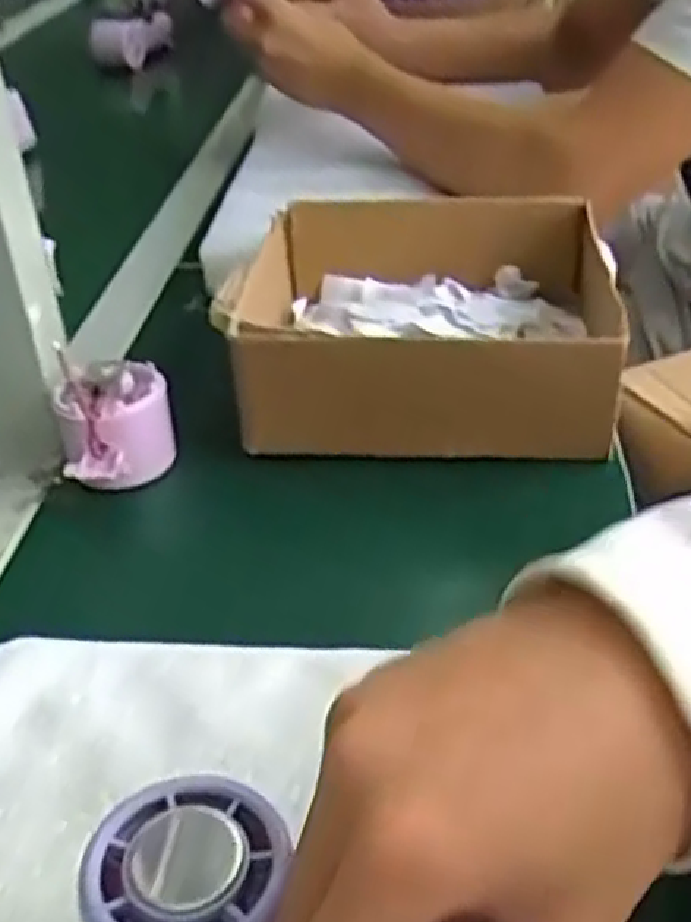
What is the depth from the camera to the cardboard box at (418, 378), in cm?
62.3
